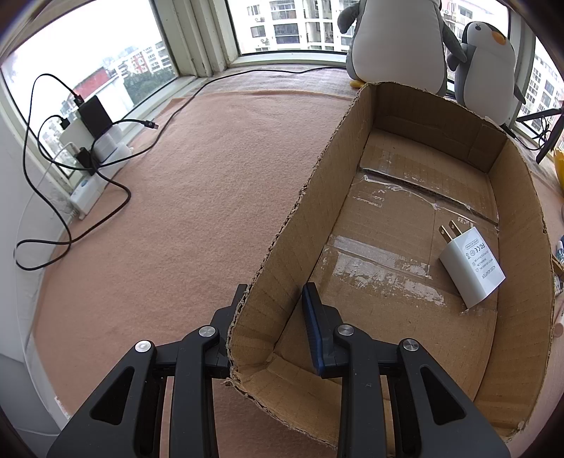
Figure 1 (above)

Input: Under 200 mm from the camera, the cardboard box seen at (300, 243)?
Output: yes
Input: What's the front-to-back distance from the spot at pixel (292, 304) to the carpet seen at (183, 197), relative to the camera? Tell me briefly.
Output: Approximately 74 mm.
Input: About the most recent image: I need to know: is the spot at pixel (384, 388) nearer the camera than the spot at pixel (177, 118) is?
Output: yes
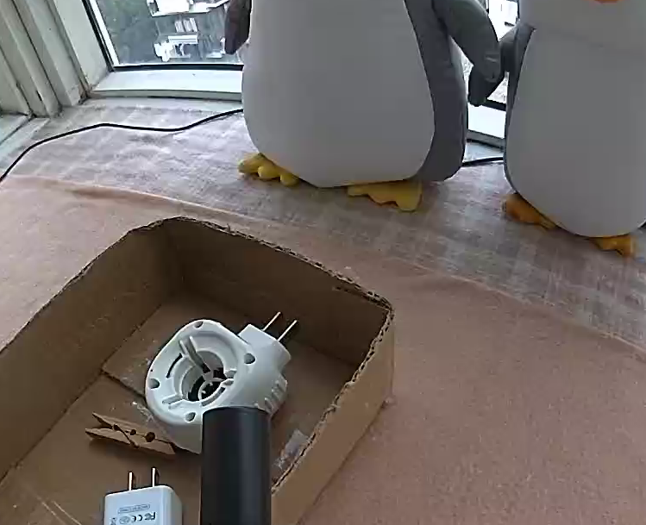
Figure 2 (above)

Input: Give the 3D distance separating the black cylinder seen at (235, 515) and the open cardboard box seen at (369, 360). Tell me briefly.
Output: Straight line: 123 mm.
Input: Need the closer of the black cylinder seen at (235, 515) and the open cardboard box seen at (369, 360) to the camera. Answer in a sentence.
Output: The black cylinder is nearer.
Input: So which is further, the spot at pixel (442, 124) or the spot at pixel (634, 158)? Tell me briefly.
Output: The spot at pixel (442, 124), by depth.
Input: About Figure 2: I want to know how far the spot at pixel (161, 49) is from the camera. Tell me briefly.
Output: 603 mm.
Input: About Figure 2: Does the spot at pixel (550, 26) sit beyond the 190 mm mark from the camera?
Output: yes
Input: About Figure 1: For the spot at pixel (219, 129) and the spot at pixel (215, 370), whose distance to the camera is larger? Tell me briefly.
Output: The spot at pixel (219, 129).
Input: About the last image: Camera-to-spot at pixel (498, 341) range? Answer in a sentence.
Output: I'd say 307 mm.
